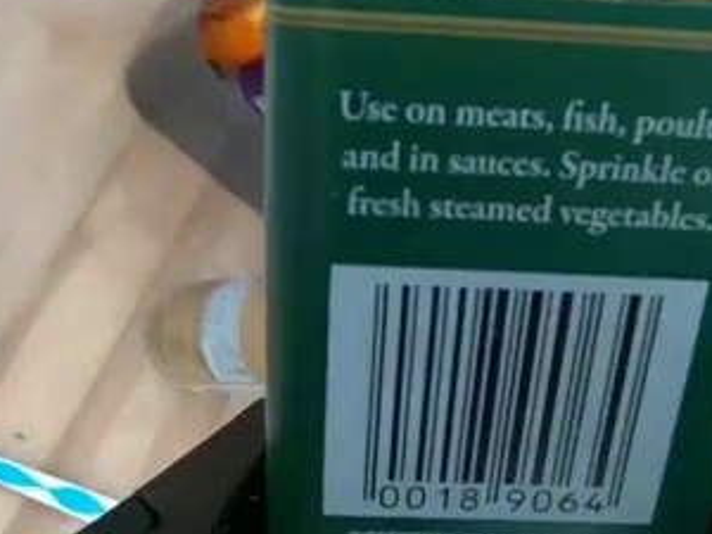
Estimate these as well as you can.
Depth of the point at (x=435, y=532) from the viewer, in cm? 6.6
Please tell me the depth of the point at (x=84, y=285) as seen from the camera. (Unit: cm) 37.7
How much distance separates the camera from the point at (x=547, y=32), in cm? 5.2
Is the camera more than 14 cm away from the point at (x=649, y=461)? No
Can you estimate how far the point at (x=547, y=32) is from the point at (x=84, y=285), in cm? 35.7
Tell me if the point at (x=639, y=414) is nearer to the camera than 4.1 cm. No
